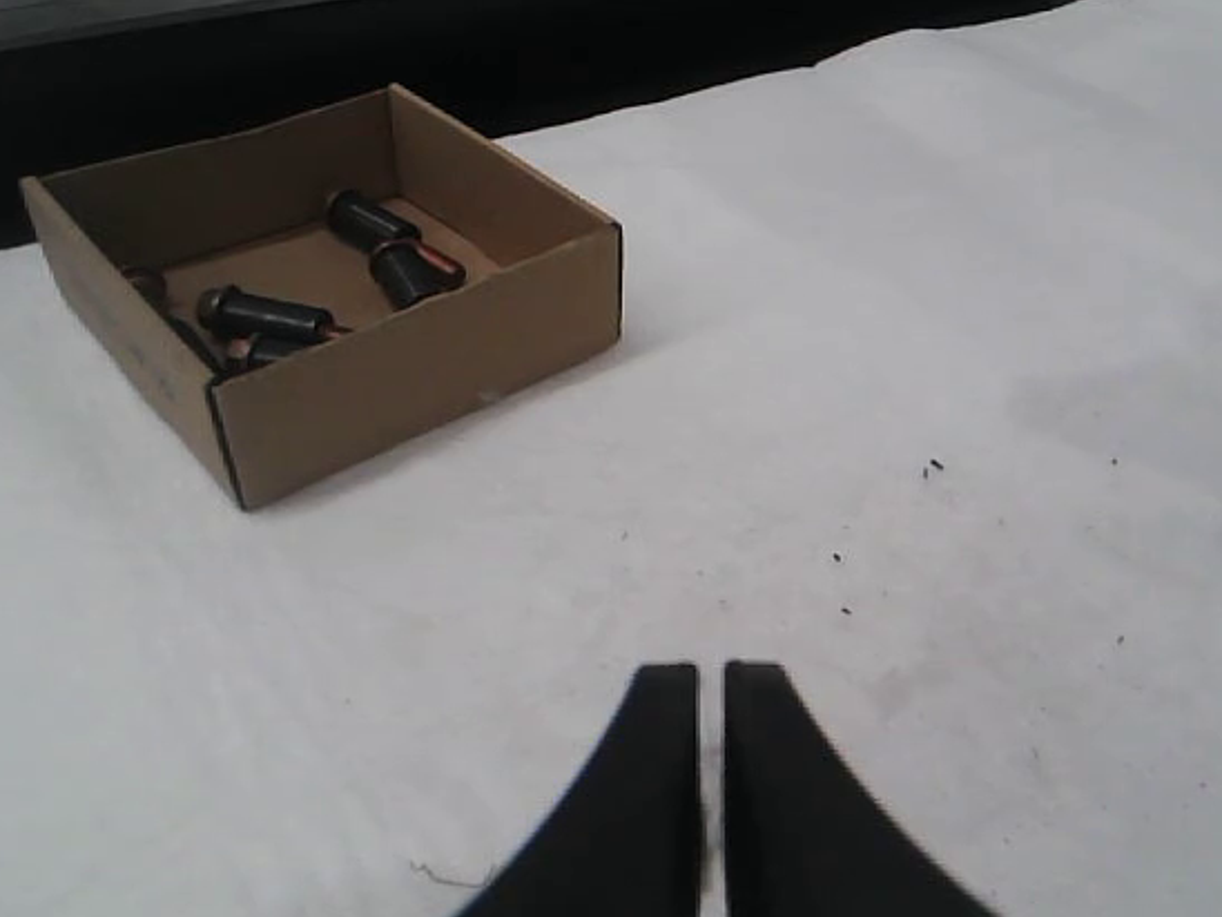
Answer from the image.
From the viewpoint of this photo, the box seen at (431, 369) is 35.2 centimeters away.
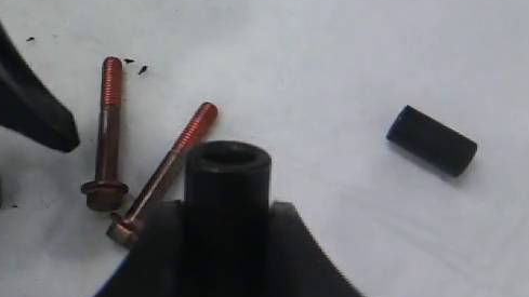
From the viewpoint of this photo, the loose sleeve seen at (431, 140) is 23.2 centimeters away.
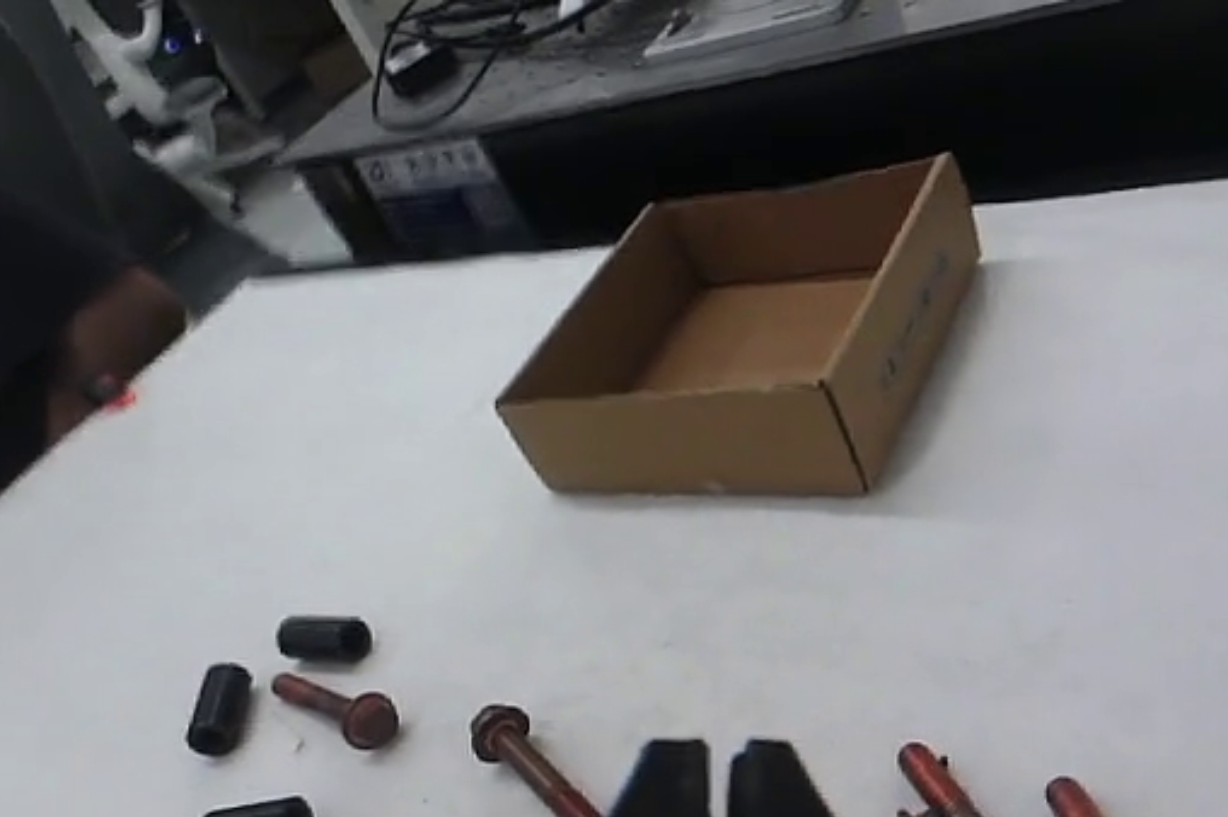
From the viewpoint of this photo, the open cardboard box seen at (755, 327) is 53.2 centimeters away.
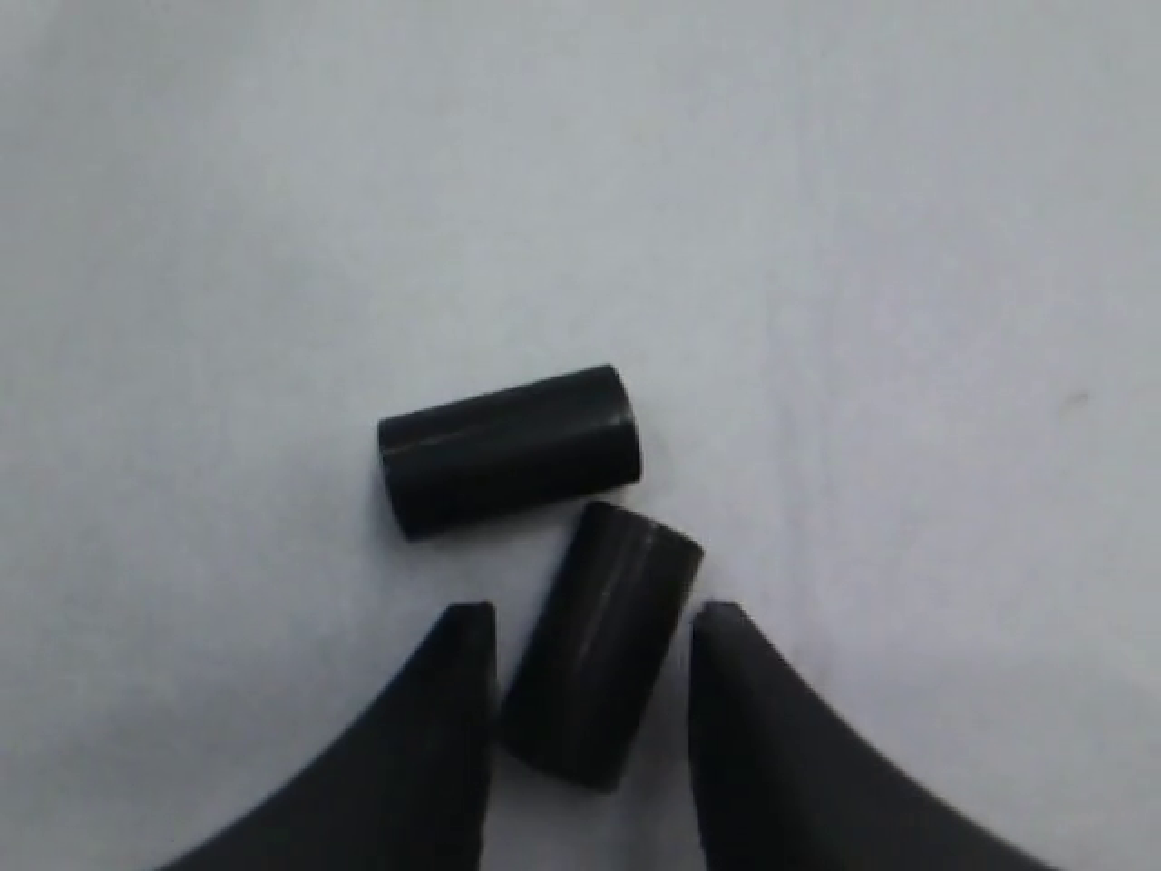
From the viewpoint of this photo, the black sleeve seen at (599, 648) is 11.9 centimeters away.
